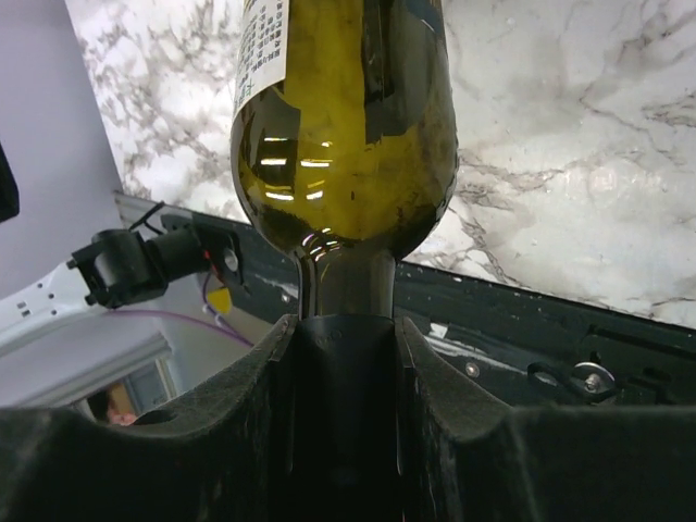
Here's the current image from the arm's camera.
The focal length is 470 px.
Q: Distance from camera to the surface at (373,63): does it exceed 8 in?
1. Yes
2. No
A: 2.
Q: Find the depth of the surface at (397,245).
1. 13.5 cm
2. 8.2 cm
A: 1.
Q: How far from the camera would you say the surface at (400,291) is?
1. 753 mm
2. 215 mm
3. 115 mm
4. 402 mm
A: 4.
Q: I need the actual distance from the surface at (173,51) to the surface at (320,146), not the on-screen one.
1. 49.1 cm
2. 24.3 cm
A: 1.
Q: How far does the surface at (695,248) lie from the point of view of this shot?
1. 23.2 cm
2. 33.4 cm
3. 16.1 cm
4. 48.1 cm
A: 1.
